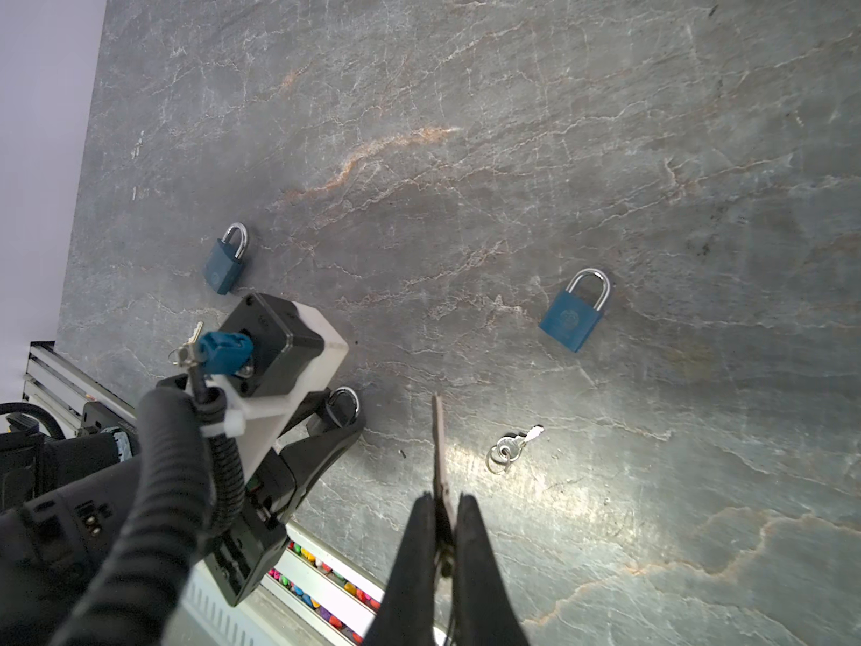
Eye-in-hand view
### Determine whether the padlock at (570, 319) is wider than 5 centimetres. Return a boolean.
false

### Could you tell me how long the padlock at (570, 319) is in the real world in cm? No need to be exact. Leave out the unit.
4

